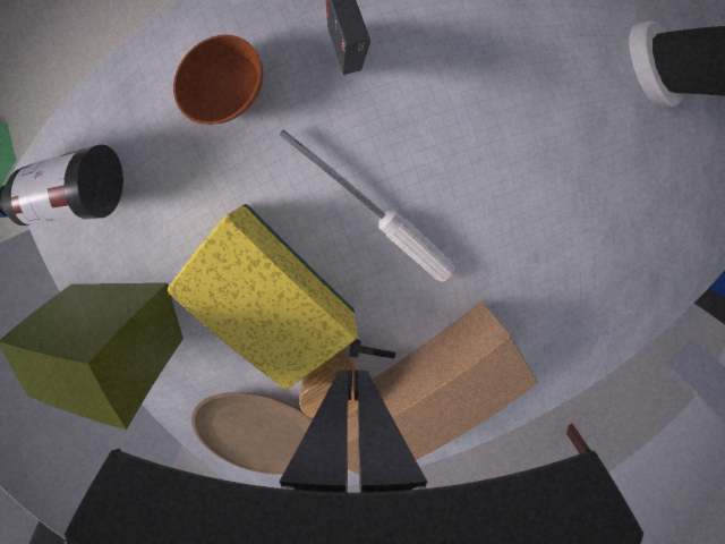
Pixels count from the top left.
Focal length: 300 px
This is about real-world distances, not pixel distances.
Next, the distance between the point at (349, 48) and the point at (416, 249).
0.124 m

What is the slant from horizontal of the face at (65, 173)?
24 degrees

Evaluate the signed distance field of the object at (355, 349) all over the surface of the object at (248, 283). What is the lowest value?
0.015 m

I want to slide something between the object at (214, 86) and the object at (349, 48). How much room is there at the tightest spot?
0.043 m

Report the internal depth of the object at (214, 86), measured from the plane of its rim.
0.021 m

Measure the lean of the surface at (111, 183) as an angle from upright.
0 degrees

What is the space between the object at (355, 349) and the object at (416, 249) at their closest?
0.067 m

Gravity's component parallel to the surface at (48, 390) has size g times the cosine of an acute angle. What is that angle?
90 degrees

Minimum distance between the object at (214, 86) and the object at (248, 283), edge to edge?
0.052 m

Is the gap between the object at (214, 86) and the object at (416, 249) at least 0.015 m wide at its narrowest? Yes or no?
yes

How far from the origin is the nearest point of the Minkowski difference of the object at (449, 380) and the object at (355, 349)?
0.012 m

